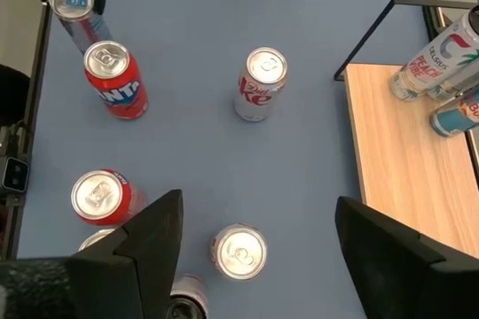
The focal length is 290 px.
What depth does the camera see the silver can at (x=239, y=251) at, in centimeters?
approximately 32.5 cm
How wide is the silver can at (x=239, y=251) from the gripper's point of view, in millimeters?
approximately 63 mm
